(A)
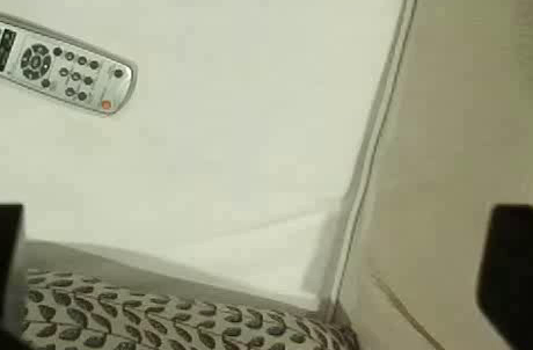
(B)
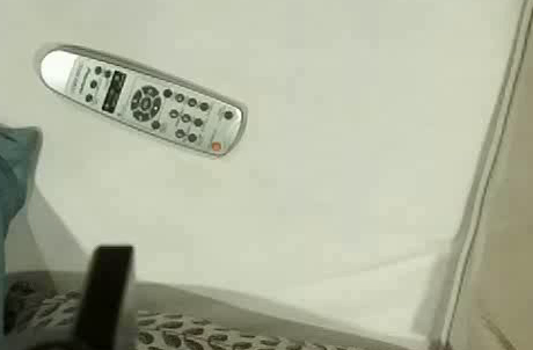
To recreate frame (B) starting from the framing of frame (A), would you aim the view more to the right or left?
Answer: Left.
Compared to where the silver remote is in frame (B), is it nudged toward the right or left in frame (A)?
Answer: Left.
